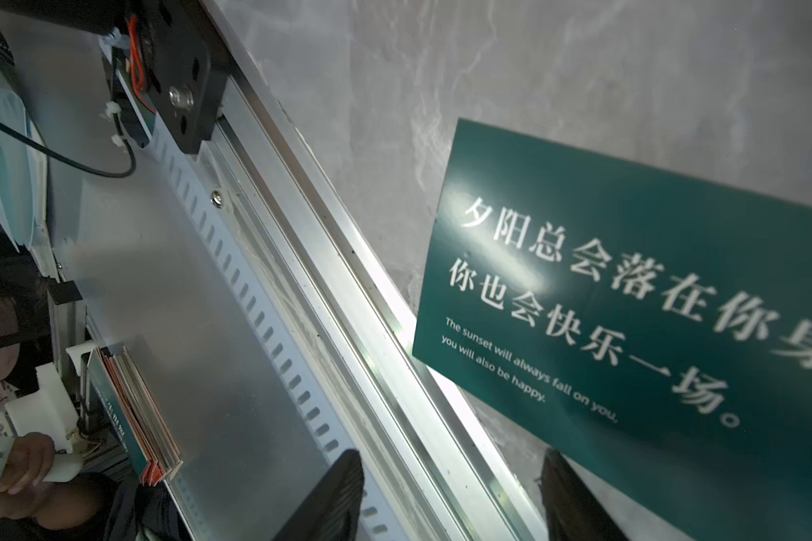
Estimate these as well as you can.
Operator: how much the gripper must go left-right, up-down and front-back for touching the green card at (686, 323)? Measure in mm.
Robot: 64 millimeters right / 39 millimeters up / 13 millimeters forward.
